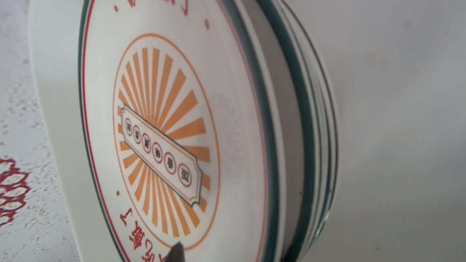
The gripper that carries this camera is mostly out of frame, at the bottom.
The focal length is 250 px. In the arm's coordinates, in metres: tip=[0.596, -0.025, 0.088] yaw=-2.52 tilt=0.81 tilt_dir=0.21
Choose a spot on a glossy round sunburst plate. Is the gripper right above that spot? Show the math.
Glossy round sunburst plate: pixel (168, 134)
Going straight down, the gripper lands at: (227, 255)
Error right in the picture ~ -0.044 m
Error up in the picture ~ 0.038 m
Picture right, in the arm's axes = (cos(yaw), sin(yaw)) = (cos(-2.52), sin(-2.52)) = (-0.813, -0.582)
Picture up, in the arm's axes = (-sin(yaw), cos(yaw)) = (0.582, -0.813)
Move = error right * picture right + error up * picture up = -0.044 * (-0.813, -0.582) + 0.038 * (0.582, -0.813) = (0.058, -0.005) m
New position = tip + move = (0.596, -0.025) + (0.058, -0.005) = (0.654, -0.030) m
Length of the move = sqrt(0.058**2 + (-0.005)**2) = 0.058 m
Lined up (within 0.02 m)? 0.058 >= 0.02, so no
